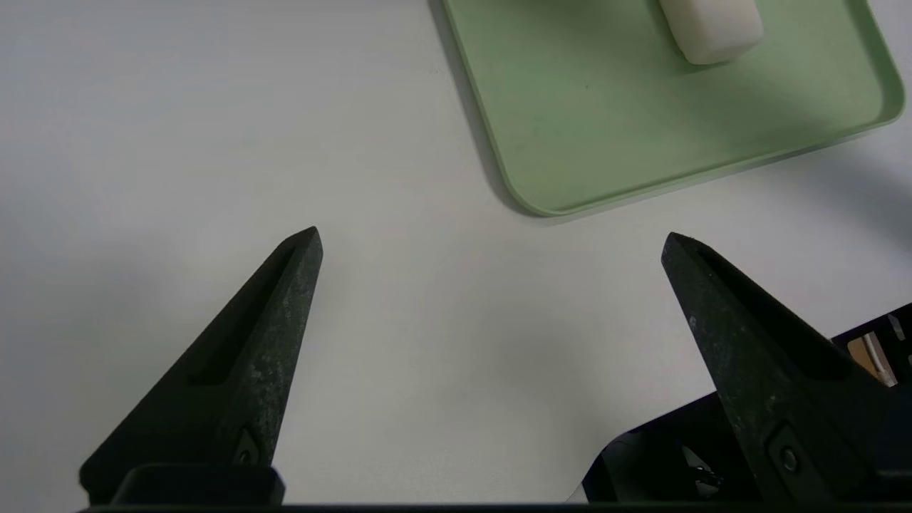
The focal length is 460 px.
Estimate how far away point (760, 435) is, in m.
0.085
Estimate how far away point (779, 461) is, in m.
0.080
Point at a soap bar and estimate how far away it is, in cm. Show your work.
Location: (708, 28)
Opposite edges: (672, 32), (763, 32)
Apparent size = 763 - 672 = 91 px
True size ≈ 6.7 cm
Distance from the camera = focal length · true size / apparent size = 460 · 6.7 / 91 = 33.9 cm
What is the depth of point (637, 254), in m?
0.313
